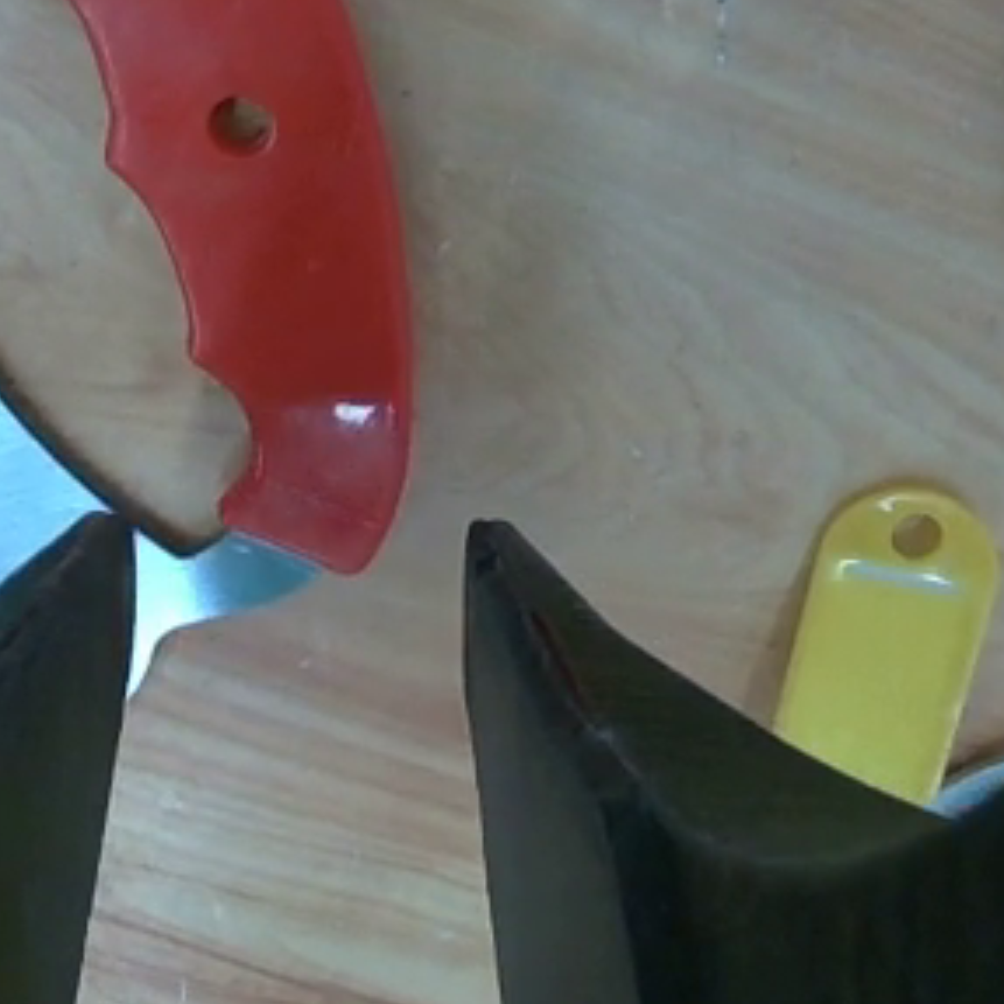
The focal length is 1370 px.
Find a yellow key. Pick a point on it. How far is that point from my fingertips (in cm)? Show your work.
Where the fingertips would meet: at (293, 555), depth ~ 14.9 cm
Yellow key: at (904, 578), depth ~ 17.1 cm
Forward = object depth - fingertip depth = 17.1 - 14.9 = 2.2 cm
Right of the fingertips ~ 7.6 cm
Down from the fingertips ~ 0.6 cm
Total distance = sqrt(forward**2 + right**2 + down**2) = sqrt(2.2**2 + 7.6**2 + 0.6**2) = 7.9 cm
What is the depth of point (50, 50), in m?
0.148
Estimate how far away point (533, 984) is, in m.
0.097
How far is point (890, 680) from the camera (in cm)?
17.4
